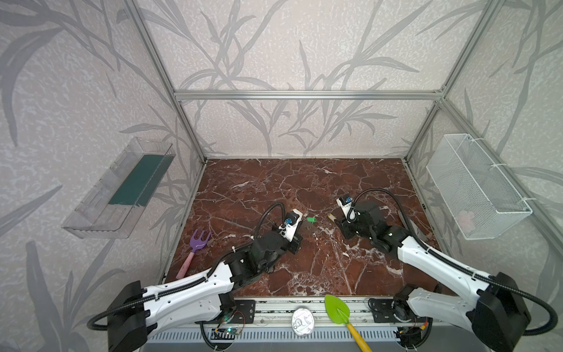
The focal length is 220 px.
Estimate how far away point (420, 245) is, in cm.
54.1
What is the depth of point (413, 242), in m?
0.555
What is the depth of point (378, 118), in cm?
109.8
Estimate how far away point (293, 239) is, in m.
0.639
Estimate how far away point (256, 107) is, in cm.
103.5
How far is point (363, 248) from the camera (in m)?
0.906
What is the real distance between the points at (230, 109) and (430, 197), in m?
1.092
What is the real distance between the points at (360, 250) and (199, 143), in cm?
98.0
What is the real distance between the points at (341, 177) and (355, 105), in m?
0.365
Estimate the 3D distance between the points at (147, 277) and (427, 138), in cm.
140.4
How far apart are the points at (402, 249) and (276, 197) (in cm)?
64.1
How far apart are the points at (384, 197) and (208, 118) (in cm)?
96.2
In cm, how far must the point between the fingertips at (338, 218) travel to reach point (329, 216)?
16.0
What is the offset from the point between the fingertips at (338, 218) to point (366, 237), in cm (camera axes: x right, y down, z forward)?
5.7, 2.6, -16.5
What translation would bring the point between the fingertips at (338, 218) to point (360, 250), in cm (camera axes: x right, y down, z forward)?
10.5, 14.5, 6.0
